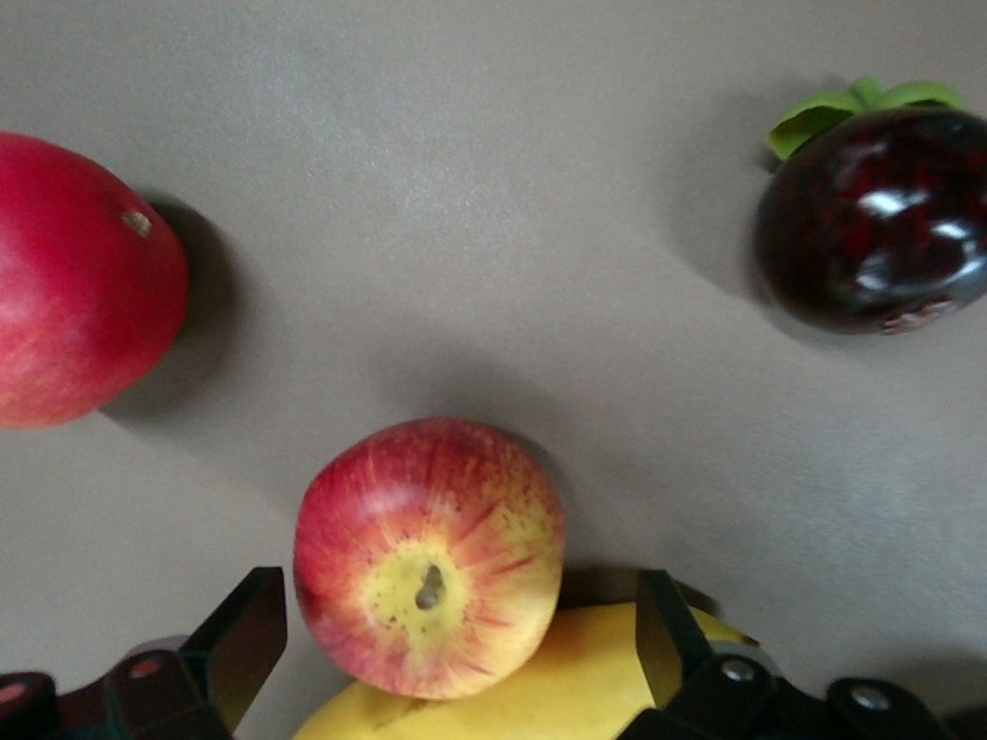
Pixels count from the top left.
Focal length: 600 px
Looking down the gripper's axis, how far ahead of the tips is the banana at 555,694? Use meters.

0.005 m

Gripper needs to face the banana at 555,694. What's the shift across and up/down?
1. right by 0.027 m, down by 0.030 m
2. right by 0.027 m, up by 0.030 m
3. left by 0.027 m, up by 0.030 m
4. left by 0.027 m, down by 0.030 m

1.

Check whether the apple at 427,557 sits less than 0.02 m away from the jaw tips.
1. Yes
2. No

2.

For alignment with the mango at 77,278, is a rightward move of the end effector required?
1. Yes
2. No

2.

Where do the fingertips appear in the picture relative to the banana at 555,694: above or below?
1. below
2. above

2.

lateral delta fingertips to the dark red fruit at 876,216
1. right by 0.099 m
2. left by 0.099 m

1.

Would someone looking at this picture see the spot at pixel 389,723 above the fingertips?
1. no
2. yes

1.

